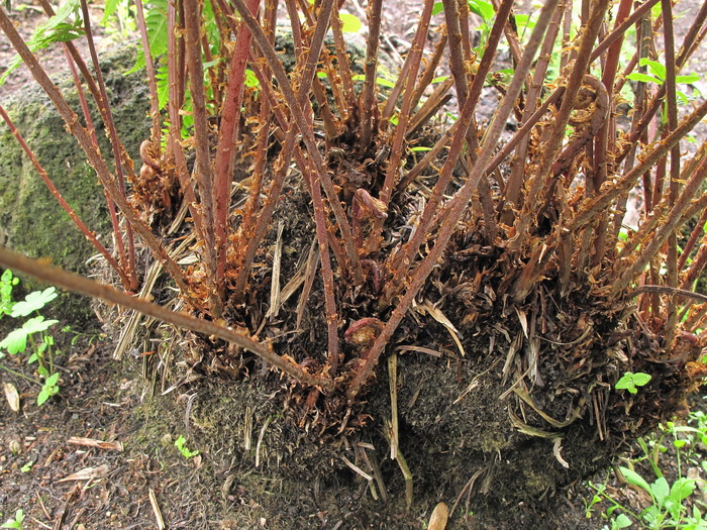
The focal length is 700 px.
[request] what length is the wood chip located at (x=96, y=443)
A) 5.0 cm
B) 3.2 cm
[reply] A)
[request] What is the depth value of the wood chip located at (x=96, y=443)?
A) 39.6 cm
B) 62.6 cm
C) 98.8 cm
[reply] B)
